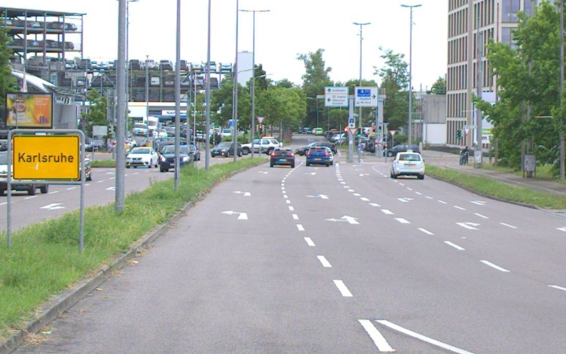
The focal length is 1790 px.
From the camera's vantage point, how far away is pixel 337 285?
2337 cm

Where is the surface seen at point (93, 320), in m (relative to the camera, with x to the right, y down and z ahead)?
(-1.84, 1.38, 17.30)

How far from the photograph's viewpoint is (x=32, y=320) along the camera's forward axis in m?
15.3

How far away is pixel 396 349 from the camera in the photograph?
15.4 meters

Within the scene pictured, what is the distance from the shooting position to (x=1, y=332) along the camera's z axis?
13.6 meters

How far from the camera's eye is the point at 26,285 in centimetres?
1866

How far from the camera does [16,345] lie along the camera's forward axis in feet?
45.1

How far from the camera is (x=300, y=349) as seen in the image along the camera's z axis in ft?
50.2

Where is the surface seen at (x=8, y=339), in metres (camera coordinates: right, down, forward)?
(-2.11, 1.24, 13.74)

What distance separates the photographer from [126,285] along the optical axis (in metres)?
21.9

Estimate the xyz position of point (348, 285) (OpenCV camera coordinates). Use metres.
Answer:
(0.86, 1.41, 23.42)

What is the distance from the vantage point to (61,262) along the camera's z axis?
22053 millimetres
